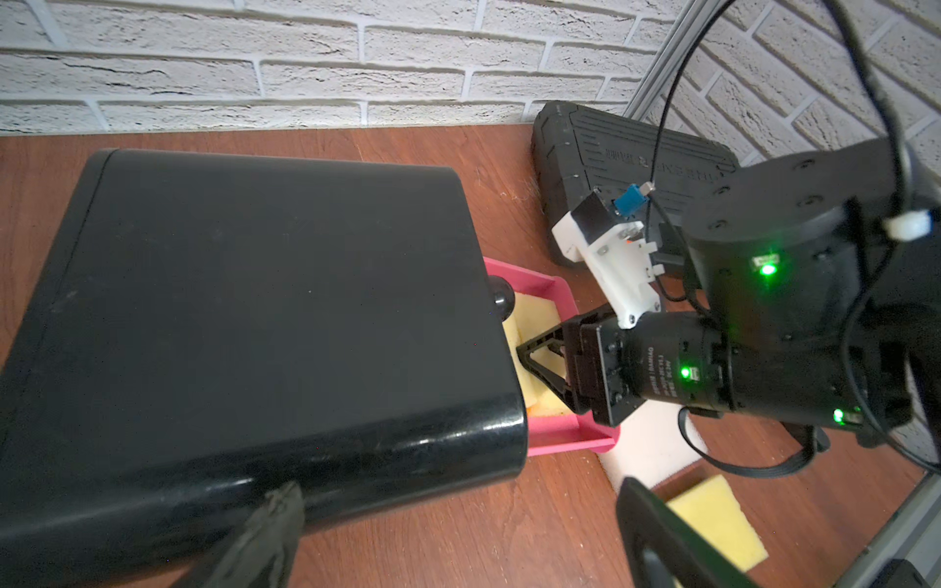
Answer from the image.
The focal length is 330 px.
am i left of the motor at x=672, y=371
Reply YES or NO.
YES
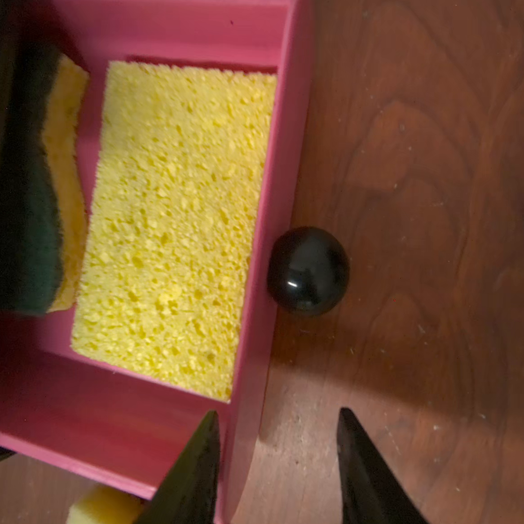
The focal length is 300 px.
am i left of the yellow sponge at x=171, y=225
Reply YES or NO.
NO
